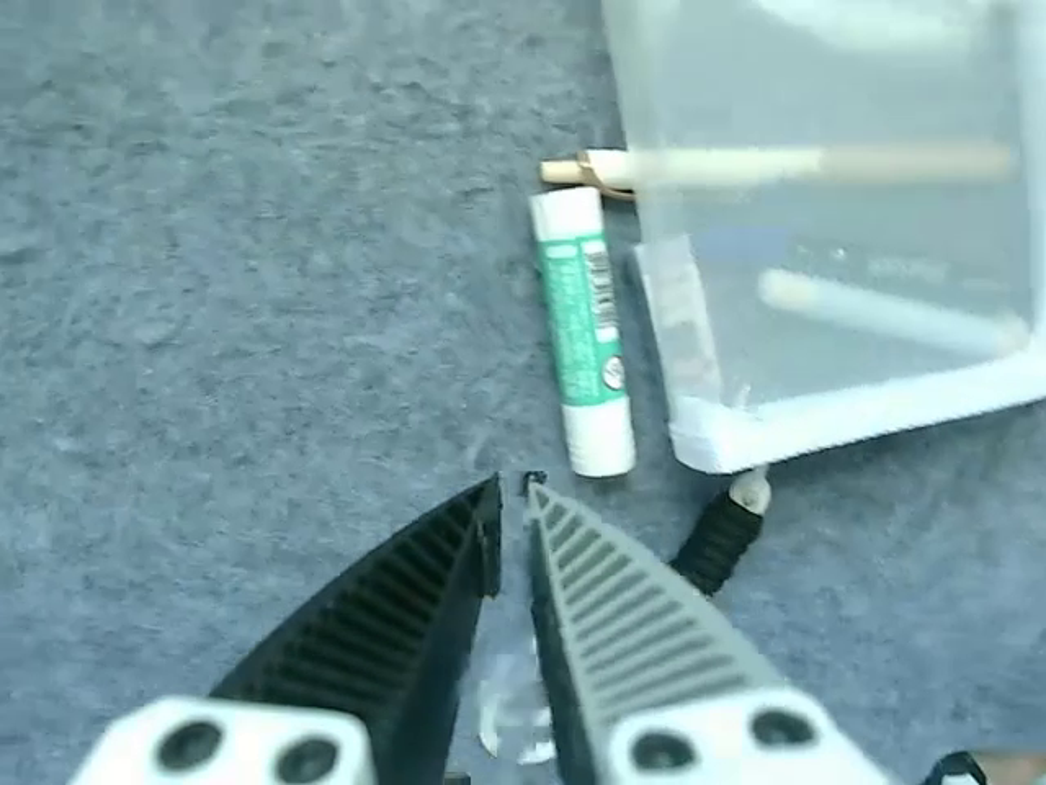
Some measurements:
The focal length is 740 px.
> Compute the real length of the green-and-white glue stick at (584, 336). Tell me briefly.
Looks like 8.3 cm.
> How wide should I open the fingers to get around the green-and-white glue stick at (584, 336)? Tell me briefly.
Close to 1.9 cm.
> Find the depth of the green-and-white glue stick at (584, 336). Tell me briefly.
Looks like 20.9 cm.
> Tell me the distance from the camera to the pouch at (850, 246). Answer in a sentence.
The camera is 22.4 cm from the pouch at (850, 246).
